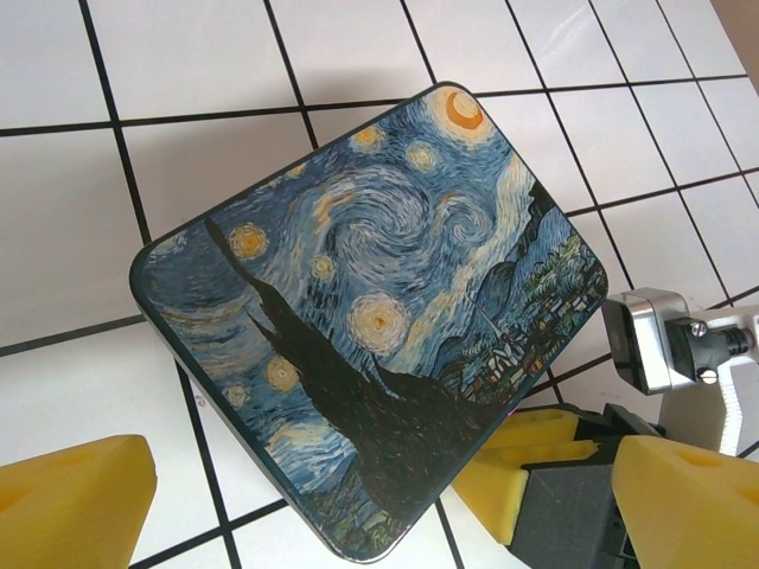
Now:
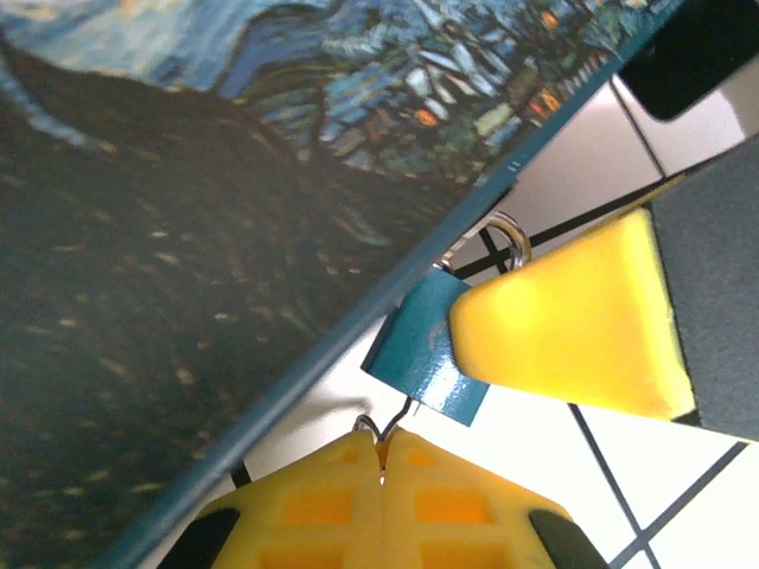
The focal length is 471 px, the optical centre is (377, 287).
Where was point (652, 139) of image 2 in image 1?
hidden
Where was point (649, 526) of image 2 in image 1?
out of view
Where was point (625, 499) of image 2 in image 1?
out of view
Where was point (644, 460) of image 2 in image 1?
out of view
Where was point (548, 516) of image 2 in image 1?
on the gripper
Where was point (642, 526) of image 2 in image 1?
out of view
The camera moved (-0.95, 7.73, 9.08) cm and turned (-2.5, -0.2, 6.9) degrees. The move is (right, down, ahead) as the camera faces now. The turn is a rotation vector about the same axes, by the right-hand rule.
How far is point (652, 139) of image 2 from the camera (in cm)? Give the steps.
Match in image 1: hidden, so can't triangulate
Estimated depth ≈ 20.2 cm
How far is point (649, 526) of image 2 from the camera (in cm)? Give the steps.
Match in image 1: out of view, so can't triangulate
Estimated depth ≈ 14.8 cm
